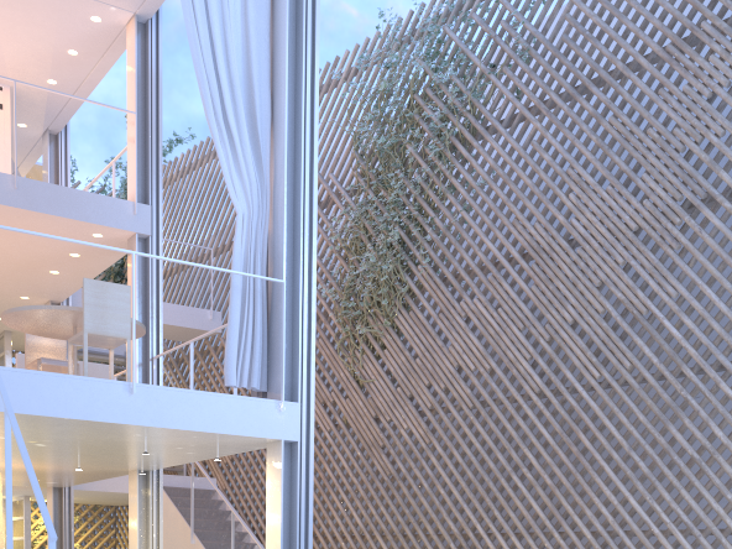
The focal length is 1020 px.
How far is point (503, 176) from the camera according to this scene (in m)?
6.36

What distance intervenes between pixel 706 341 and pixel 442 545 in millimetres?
2055

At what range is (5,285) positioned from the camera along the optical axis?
7536 mm

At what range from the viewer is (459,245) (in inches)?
258

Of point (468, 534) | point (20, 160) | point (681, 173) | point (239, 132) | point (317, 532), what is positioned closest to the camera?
point (239, 132)

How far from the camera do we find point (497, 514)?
229 inches

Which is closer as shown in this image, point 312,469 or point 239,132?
point 312,469

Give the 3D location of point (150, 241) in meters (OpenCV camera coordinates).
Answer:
(-1.24, -0.16, 6.40)

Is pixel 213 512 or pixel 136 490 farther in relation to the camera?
pixel 213 512

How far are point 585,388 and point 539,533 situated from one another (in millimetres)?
804

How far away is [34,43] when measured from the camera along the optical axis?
23.1ft

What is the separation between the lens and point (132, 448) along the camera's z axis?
195 inches

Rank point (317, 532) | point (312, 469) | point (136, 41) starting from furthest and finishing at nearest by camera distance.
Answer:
1. point (317, 532)
2. point (136, 41)
3. point (312, 469)

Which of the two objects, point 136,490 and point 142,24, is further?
point 142,24

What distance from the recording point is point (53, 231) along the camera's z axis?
6.40 meters

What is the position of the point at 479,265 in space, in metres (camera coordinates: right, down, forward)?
(0.67, -0.04, 6.47)

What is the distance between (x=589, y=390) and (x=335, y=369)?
7.34ft

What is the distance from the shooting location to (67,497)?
757 cm

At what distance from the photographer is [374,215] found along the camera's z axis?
7.16 meters

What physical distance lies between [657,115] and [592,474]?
69.0 inches

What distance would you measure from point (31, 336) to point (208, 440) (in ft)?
3.62

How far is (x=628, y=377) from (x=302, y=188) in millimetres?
1864

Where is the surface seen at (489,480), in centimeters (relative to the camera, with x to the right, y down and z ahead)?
(71, 113, 594)
